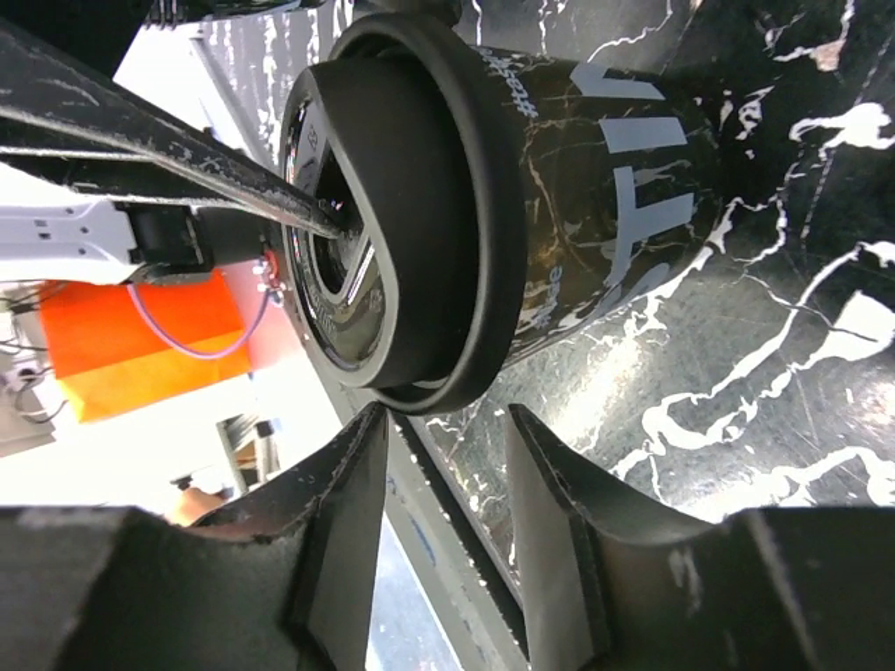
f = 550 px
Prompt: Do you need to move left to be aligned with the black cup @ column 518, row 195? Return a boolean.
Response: false

